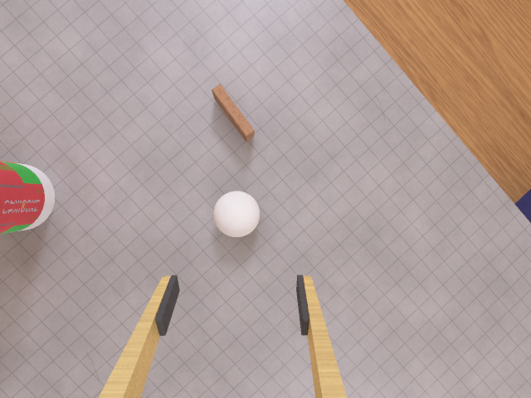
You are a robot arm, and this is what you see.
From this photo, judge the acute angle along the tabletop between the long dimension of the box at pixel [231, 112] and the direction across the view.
around 53 deg
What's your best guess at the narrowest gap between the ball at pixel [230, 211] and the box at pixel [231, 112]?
around 0.049 metres
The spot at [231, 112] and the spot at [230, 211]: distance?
around 0.090 metres
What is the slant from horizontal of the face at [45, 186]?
around 89 deg
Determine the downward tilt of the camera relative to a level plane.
around 86 deg
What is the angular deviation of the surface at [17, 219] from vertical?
around 0 deg
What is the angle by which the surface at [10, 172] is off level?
around 90 deg
